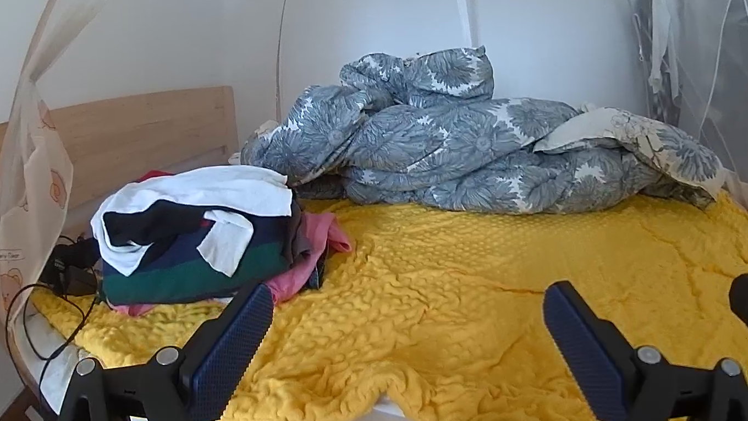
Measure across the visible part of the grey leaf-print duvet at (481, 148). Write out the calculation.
Real size ≈ 32.8 cm
Opposite edges: (477, 211), (487, 57)
Size in pixels = √((487 − 477)² + (211 − 57)²) = 154 px
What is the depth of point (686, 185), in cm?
58.6
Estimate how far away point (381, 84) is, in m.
0.843
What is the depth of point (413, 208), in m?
0.763
